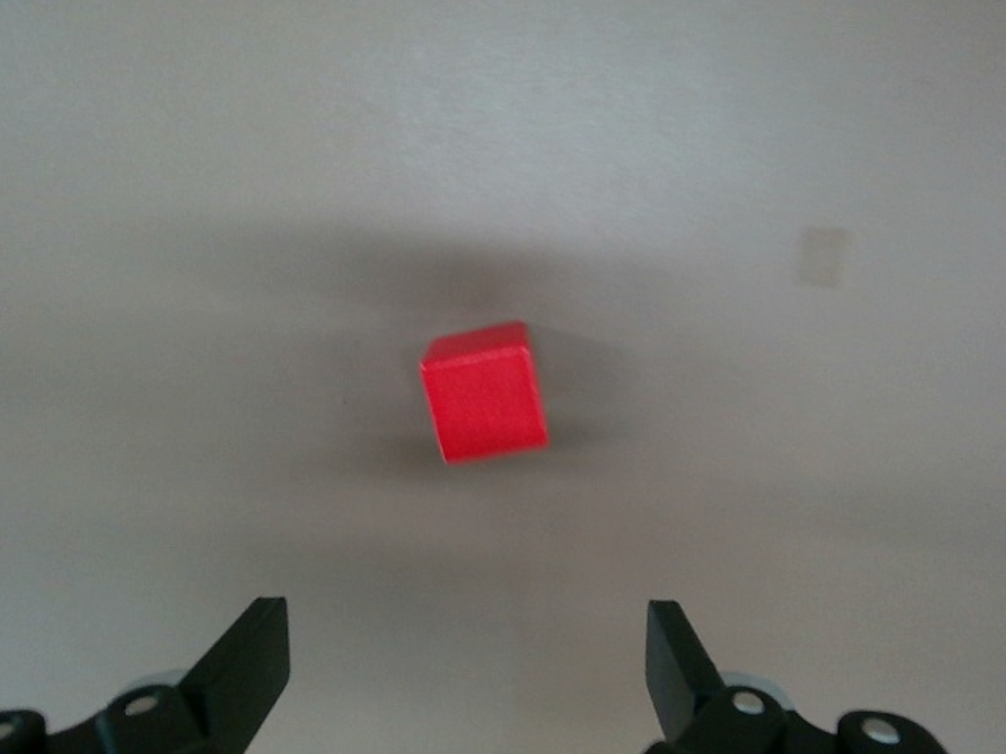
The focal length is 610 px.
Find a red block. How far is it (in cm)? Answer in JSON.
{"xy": [480, 380], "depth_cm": 26.8}
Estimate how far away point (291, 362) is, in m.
0.32
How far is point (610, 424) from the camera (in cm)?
32.7
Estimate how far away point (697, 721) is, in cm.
10.1
